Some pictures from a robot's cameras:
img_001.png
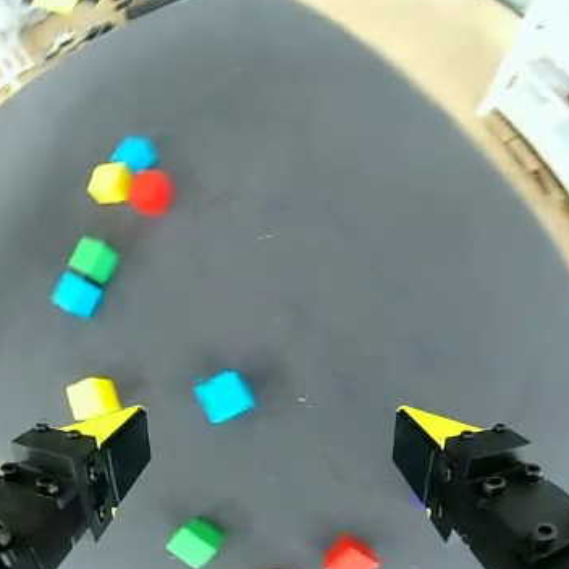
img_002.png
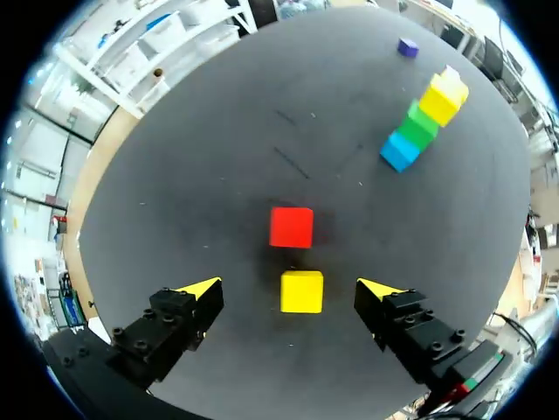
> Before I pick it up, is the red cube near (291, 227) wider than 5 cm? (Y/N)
N
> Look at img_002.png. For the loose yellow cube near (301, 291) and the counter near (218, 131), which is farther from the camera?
counter
